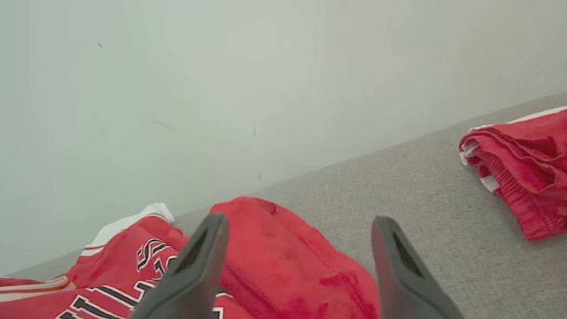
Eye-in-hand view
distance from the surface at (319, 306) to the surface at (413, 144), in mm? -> About 273 millimetres apart.
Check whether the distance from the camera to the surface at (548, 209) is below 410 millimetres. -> Yes.
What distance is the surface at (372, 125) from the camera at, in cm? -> 71.0 centimetres or so.
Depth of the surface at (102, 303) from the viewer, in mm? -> That's 316 millimetres.
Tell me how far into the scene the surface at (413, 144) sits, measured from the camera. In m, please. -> Roughly 0.429 metres.
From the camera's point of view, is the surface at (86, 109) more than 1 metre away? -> No.
